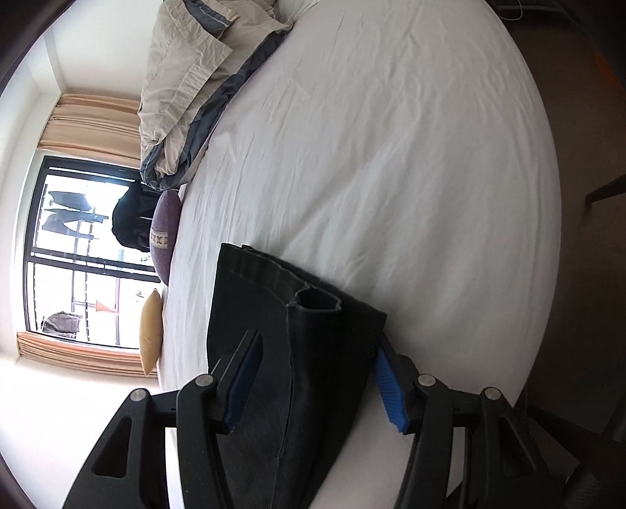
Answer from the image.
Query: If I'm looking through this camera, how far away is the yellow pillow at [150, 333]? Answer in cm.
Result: It's roughly 96.4 cm from the lens.
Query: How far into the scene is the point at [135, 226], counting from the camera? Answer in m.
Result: 1.781 m or so.
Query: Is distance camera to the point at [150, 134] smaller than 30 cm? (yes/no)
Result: no
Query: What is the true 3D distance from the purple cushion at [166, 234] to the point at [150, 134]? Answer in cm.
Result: Looks like 43.7 cm.
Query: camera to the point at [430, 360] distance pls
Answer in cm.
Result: Roughly 9.9 cm from the viewpoint.
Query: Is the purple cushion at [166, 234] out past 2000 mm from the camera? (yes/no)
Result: no
